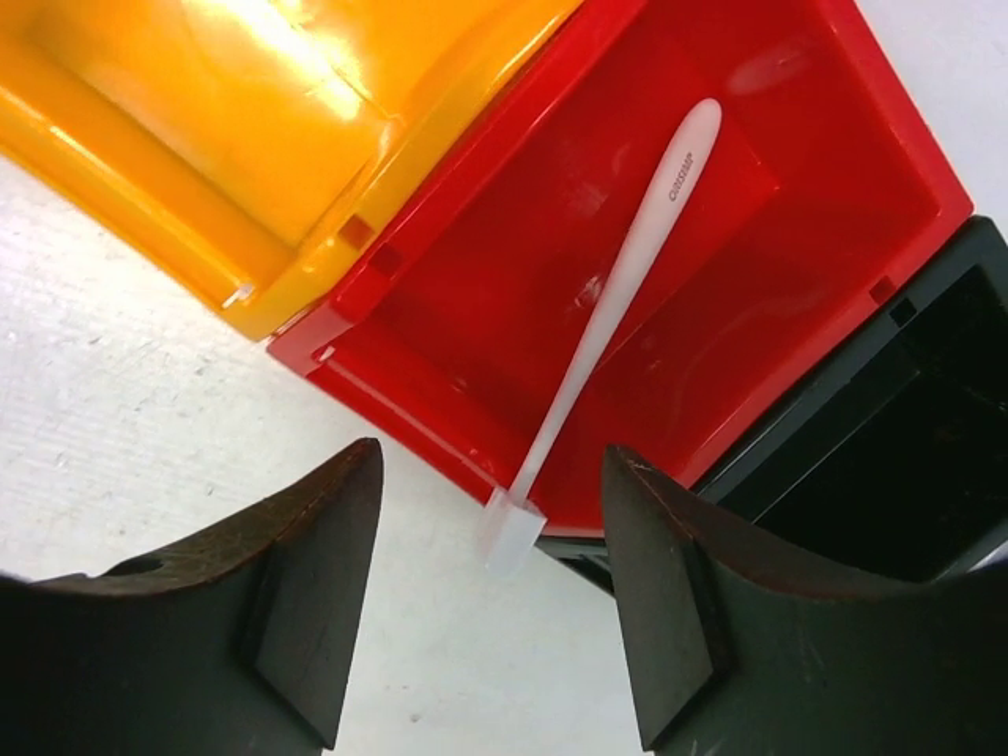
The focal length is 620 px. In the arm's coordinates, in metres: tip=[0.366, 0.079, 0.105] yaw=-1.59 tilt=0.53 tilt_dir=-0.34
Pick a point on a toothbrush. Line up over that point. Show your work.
Toothbrush: pixel (512, 523)
Where the gripper would land: (446, 336)
Error right in the picture ~ 0.014 m
Error up in the picture ~ -0.047 m
Picture right, in the arm's axes = (cos(yaw), sin(yaw)) = (cos(-1.59), sin(-1.59)) = (-0.019, -1.000)
Picture up, in the arm's axes = (-sin(yaw), cos(yaw)) = (1.000, -0.019)
Move = error right * picture right + error up * picture up = 0.014 * (-0.019, -1.000) + (-0.047) * (1.000, -0.019) = (-0.047, -0.013) m
Goal = tip + move = (0.366, 0.079) + (-0.047, -0.013) = (0.319, 0.066) m
Length of the move = sqrt((-0.047)**2 + (-0.013)**2) = 0.049 m
Already lined up (within 0.02 m)? 0.049 >= 0.02, so no
